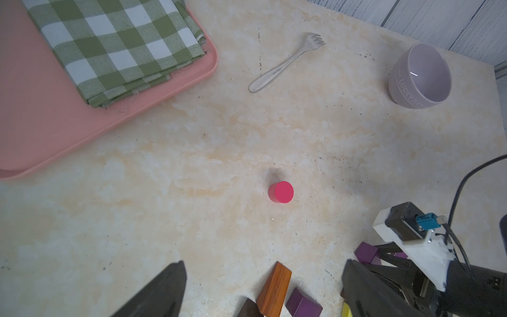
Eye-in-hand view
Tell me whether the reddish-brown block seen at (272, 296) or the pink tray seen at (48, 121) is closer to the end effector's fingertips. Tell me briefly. The reddish-brown block — that one's closer.
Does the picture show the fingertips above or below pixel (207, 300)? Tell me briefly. In the picture, the fingertips are above pixel (207, 300).
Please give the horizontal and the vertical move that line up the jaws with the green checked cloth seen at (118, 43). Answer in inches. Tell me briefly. 7.4 inches left and 4.7 inches up.
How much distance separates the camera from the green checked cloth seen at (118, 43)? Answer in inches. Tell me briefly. Around 9.3 inches.
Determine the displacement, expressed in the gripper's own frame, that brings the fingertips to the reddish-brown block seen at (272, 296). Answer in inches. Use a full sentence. The gripper should go 0.7 inches right, 6.6 inches down and 3.2 inches forward.
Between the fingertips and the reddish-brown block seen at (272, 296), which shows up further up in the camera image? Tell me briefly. In the camera image, the fingertips appear further up.
